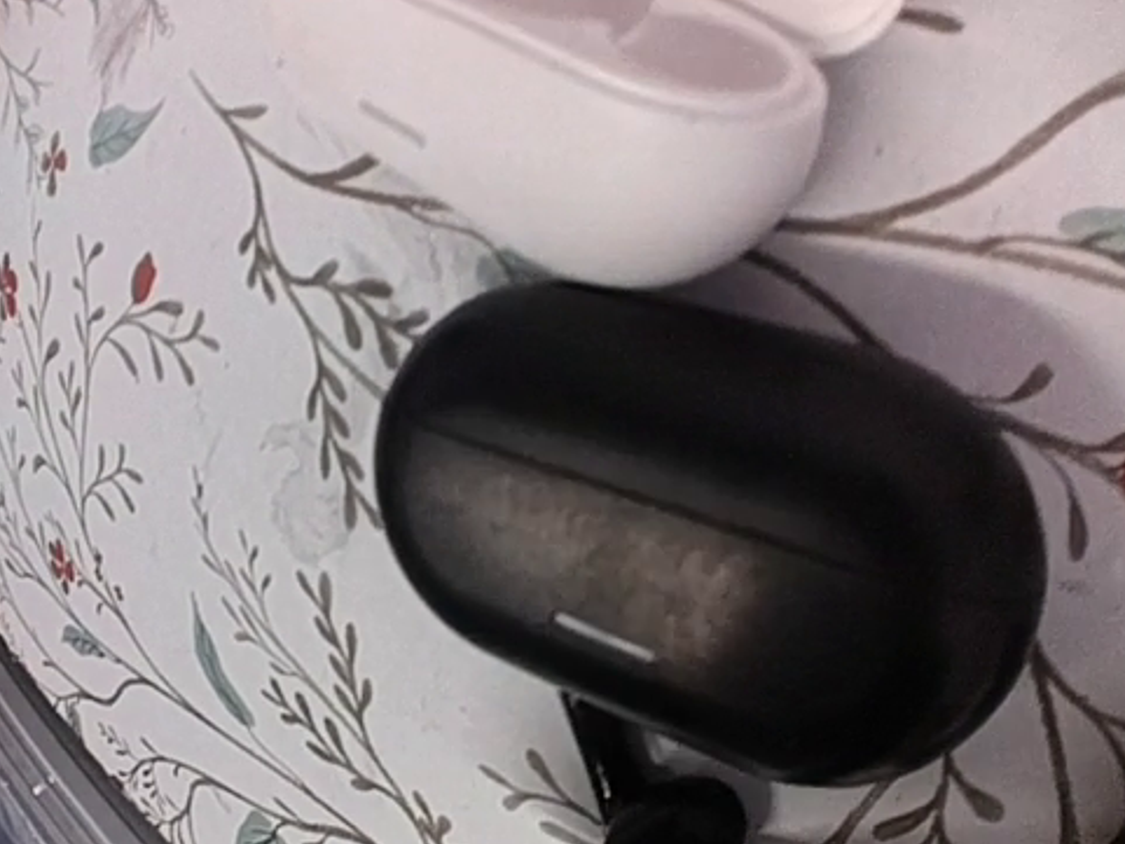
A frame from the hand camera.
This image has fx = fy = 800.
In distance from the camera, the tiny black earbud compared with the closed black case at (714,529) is farther.
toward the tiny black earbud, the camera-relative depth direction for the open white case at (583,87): farther
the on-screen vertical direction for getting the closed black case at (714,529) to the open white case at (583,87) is up
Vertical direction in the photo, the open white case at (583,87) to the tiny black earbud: down.
